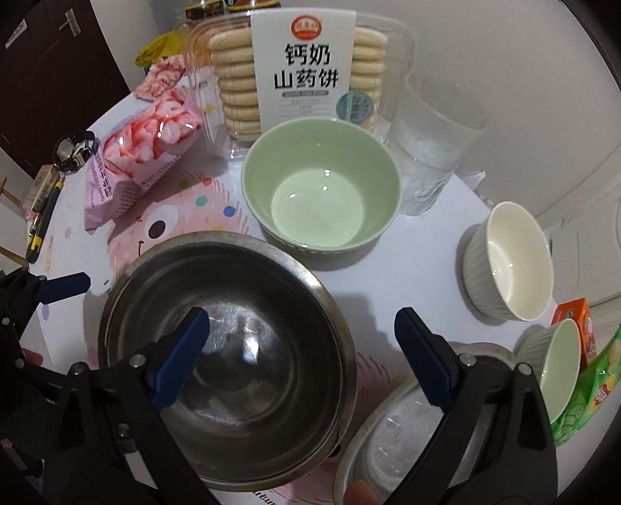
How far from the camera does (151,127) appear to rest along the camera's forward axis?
152 millimetres

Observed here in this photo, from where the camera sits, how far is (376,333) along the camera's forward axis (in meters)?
0.177

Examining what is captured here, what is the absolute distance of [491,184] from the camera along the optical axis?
652 millimetres

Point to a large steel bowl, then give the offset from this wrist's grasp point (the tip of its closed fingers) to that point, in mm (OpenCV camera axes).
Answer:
(263,335), offset (-30, 35, 48)

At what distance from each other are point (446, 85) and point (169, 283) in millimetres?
274

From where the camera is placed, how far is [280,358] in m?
0.170

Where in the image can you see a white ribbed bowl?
(508, 260)

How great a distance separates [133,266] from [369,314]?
18.6 cm

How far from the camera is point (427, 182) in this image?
0.177 meters

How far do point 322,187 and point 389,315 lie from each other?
0.431 feet

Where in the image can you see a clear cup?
(434, 148)

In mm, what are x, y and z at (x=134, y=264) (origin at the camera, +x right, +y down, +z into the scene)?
(-119, 15, 141)

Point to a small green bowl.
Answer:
[559,368]

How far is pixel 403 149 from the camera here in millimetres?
163

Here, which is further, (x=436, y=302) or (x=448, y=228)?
(x=448, y=228)

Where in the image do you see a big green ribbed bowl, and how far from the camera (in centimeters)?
[322,187], 22.3 centimeters

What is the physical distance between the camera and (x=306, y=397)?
5.63 inches

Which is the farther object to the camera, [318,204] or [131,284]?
[318,204]

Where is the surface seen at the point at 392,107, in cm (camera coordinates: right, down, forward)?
(9.5, -14.2, 20.4)

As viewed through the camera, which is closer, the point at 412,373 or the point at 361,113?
the point at 412,373

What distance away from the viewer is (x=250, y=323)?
0.180 m

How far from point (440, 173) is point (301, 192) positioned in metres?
0.127
